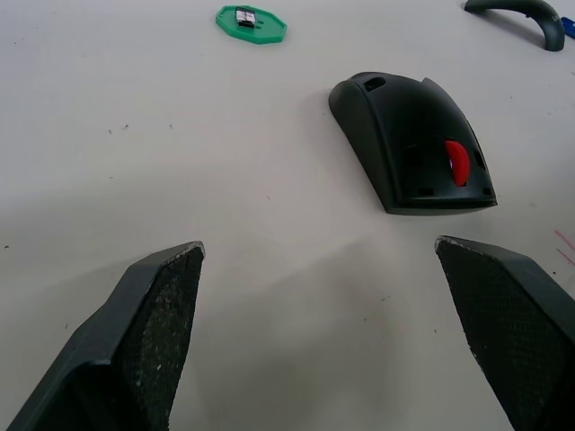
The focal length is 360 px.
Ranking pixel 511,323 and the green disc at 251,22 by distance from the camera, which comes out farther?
the green disc at 251,22
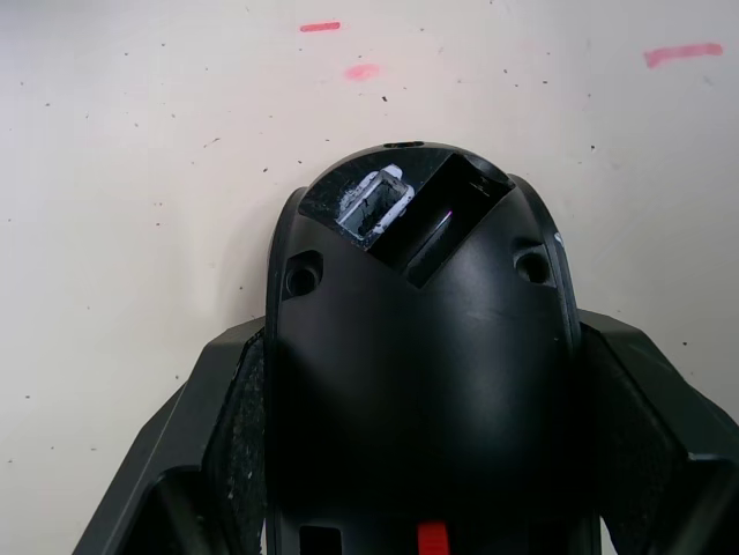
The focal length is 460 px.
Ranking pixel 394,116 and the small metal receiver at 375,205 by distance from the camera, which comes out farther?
pixel 394,116
